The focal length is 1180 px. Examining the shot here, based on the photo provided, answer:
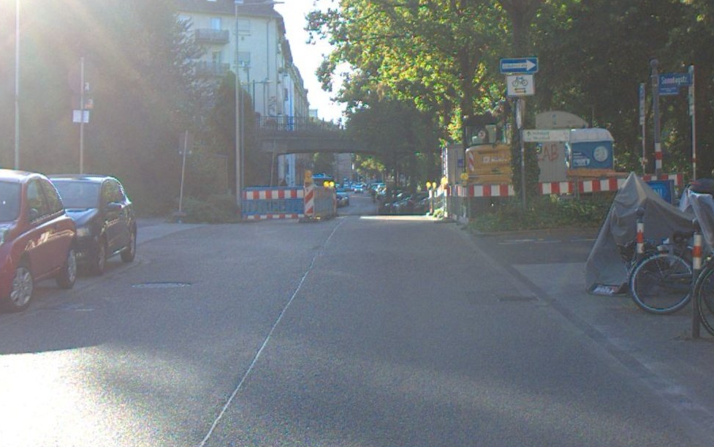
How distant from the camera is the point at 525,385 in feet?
27.3

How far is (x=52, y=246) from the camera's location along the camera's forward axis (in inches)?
584

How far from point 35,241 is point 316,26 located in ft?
88.6

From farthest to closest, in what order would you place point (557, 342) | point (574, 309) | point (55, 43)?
point (55, 43), point (574, 309), point (557, 342)

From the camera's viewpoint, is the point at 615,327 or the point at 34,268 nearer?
the point at 615,327

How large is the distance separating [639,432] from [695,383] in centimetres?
163

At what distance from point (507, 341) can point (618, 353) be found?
108 centimetres

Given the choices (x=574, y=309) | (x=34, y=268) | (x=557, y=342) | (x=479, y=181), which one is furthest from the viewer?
(x=479, y=181)

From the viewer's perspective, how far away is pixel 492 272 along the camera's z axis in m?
17.3

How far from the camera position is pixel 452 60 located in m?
43.0

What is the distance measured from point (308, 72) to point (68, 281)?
82.8 feet

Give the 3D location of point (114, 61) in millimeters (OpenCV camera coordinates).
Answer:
(-8564, -5445, 41780)

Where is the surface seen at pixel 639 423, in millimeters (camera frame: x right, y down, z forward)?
(1717, 1152, 7173)

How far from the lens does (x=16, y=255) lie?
44.0ft

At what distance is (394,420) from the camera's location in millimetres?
7378

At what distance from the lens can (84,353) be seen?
34.1 feet

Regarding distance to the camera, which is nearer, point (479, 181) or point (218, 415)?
point (218, 415)

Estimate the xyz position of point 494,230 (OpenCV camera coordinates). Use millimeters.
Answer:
(2897, 145, 24840)

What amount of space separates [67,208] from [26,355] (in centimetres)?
592

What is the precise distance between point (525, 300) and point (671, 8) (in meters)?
29.2

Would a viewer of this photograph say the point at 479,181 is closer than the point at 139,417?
No

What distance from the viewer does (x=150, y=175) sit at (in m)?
47.8

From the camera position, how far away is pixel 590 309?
41.6ft
